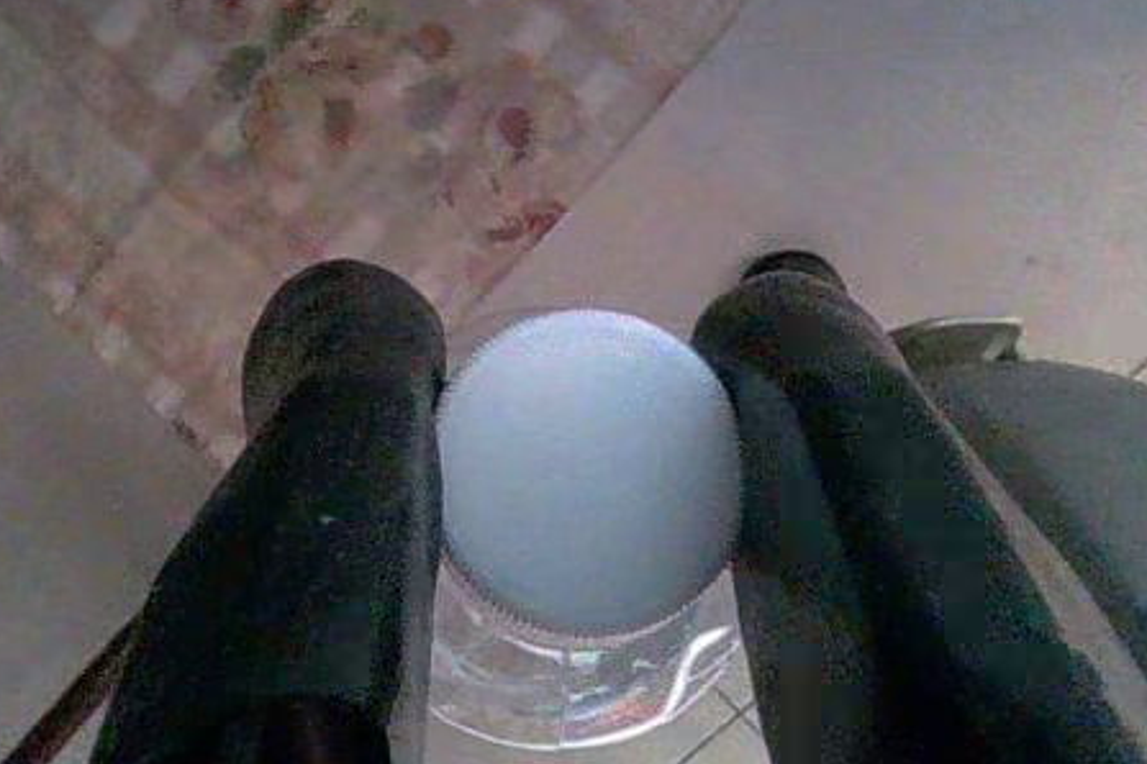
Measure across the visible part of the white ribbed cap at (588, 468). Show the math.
Real size ≈ 2.7 cm
Opposite edges: (588, 311), (588, 634)
Size in pixels = 634 - 311 = 323 px
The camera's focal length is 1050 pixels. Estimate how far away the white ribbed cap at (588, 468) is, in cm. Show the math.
Distance from the camera = focal length × real size / size in pixels = 1050 × 2.7 / 323 = 8.8 cm
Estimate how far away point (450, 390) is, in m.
0.088
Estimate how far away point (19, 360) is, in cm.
72.7
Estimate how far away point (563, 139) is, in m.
0.662
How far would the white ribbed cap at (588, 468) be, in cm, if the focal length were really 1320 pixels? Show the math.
Distance from the camera = focal length × real size / size in pixels = 1320 × 2.7 / 323 = 11.0 cm
